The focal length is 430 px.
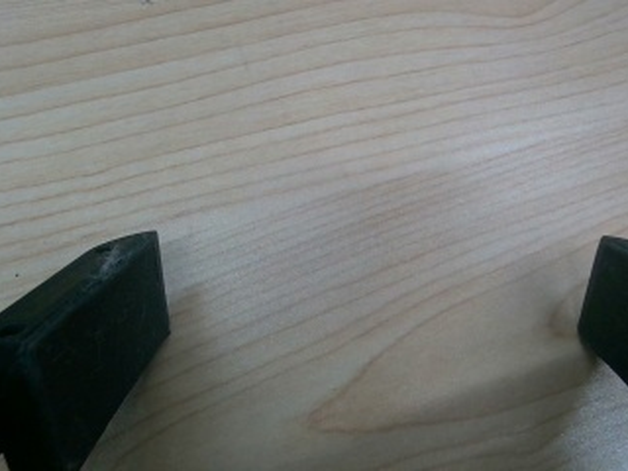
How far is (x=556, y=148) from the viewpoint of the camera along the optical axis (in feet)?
0.373

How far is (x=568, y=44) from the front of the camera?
0.427 ft

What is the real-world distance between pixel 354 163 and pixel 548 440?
0.077 metres

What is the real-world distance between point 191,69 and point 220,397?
0.095 metres

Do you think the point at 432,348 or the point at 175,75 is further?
the point at 175,75

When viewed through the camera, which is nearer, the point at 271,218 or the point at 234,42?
the point at 271,218

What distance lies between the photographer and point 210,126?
12.1cm

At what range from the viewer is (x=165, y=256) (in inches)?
4.16

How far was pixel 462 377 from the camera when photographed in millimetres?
90

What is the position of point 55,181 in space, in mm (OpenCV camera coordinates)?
(-68, -14, 116)

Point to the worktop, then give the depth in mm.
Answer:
[330, 148], 116 mm

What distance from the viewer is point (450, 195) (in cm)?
10.9

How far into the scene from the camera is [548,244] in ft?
0.335

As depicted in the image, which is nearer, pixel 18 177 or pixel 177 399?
pixel 177 399

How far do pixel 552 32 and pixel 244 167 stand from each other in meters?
0.108

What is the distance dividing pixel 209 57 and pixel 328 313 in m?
0.088

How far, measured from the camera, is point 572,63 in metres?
0.127

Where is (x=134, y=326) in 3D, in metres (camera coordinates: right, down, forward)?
(-0.031, 0.016, 0.076)
